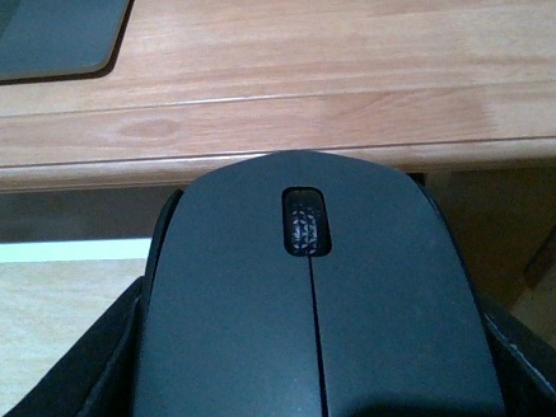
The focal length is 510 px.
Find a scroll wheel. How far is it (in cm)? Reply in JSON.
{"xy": [307, 234], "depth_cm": 8.8}
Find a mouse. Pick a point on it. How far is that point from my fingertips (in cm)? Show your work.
Where the fingertips would meet: pixel (292, 293), depth: about 10.0 cm
Mouse: pixel (312, 340), depth: about 7.5 cm
Ahead = object depth - fingertip depth = 7.5 - 10.0 = -2.5 cm
Right of the fingertips: about 0.1 cm
Down from the fingertips: about 0.1 cm
Straight-line distance = sqrt(ahead^2 + right^2 + down^2) = sqrt((-2.5)^2 + 0.1^2 + 0.1^2) = 2.5 cm
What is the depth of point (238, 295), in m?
0.081
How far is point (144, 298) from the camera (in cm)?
8.7
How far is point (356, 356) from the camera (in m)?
0.073
